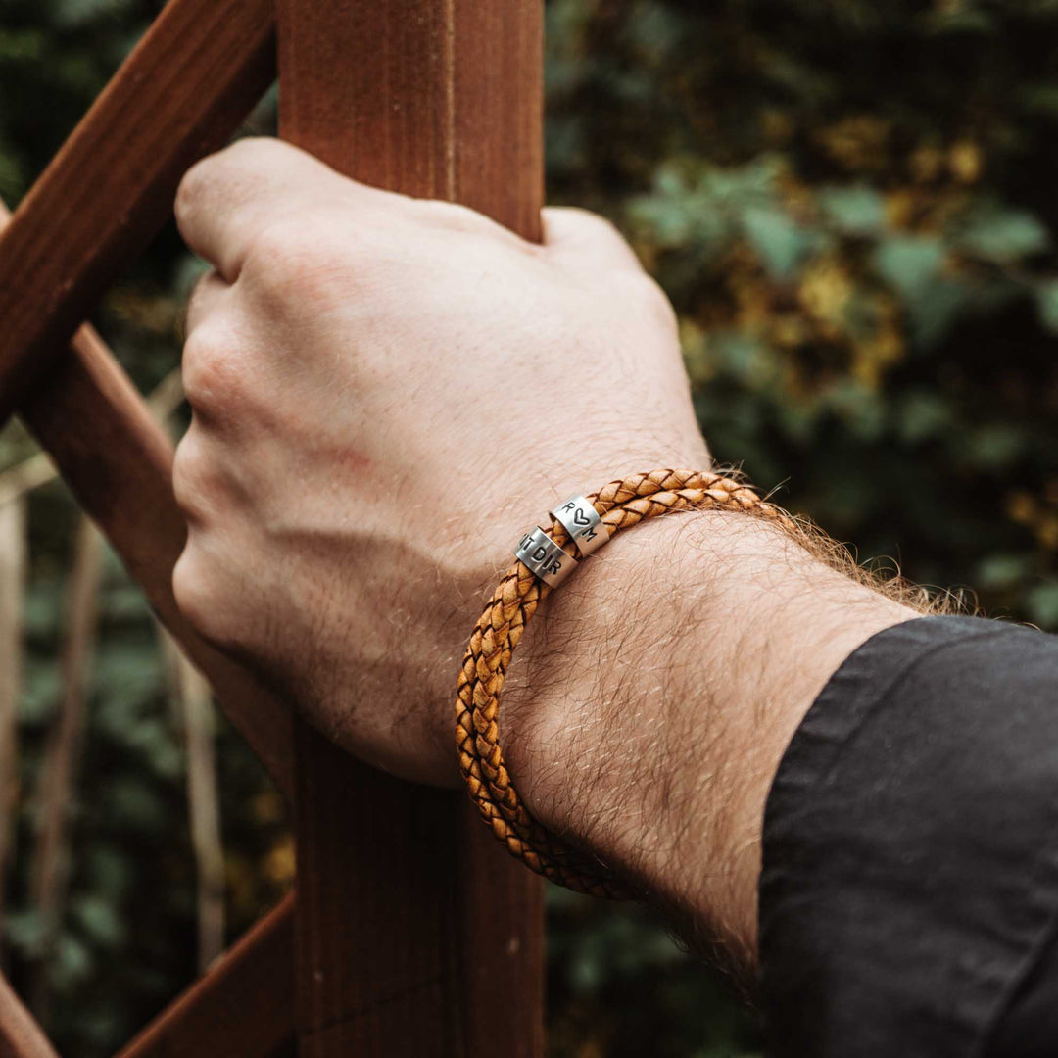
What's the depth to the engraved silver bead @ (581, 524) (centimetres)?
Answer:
26.1 cm.
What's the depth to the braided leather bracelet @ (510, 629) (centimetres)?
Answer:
26.2 cm.
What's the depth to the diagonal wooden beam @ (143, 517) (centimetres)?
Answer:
33.6 cm.
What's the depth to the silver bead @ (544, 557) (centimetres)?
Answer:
26.1 cm.
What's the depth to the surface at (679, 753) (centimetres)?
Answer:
24.3 cm.
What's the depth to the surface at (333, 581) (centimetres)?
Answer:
28.3 cm.
